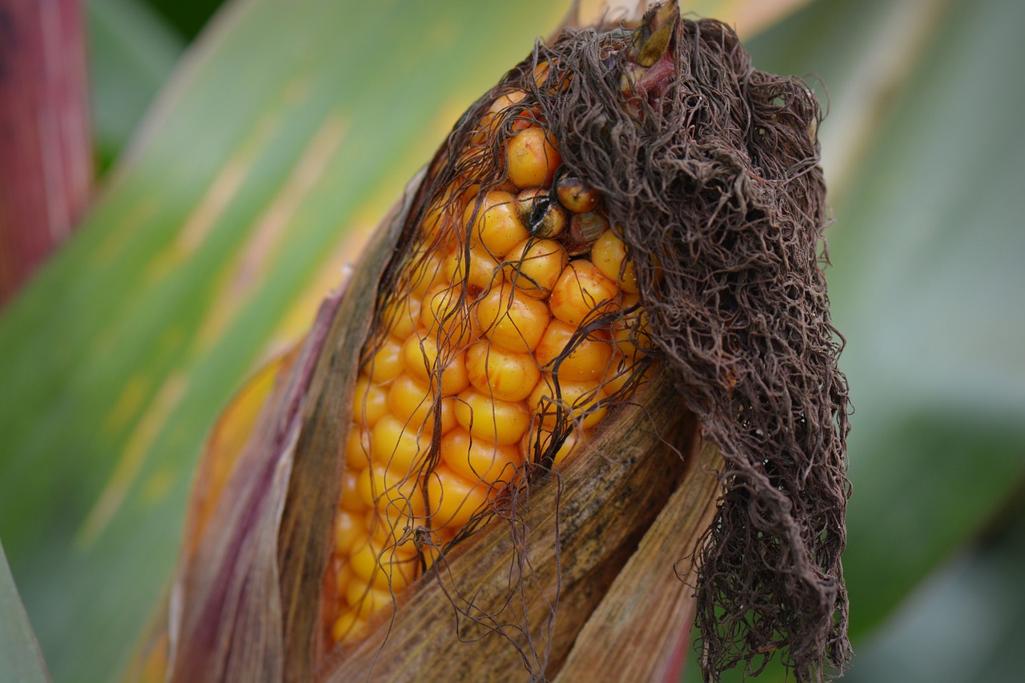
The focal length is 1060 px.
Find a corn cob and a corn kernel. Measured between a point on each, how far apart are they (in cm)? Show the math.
Corn cob: at (478, 359), depth ≈ 13.4 cm
Corn kernel: at (512, 319), depth ≈ 13.1 cm
Gap across the image ≈ 0.7 cm
Depth gap = 13.4 − 13.1 = 0.3 cm
Straight-line distance = √(gap across the image² + depth gap²) = √(0.7² + 0.3²) = 0.8 cm
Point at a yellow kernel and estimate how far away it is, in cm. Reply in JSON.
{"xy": [480, 457], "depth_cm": 13.6}
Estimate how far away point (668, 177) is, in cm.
12.5
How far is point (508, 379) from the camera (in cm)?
13.3
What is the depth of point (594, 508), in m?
0.135
